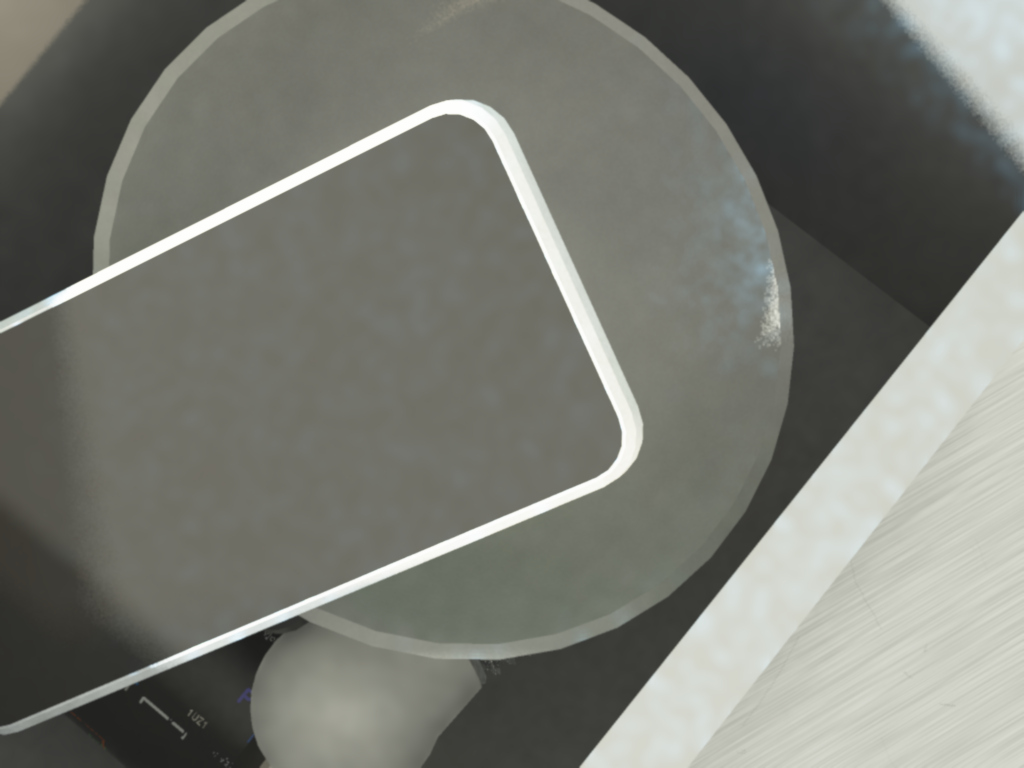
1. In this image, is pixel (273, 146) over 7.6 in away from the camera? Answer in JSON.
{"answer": true}
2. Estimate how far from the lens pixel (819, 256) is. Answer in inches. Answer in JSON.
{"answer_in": 23.5}
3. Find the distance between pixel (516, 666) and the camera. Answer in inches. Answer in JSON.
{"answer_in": 22.3}
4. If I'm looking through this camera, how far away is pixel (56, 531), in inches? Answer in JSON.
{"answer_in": 15.7}
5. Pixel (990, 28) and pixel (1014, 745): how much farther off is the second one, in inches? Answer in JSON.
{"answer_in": 5.2}
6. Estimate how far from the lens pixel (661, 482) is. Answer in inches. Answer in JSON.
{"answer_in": 17.8}
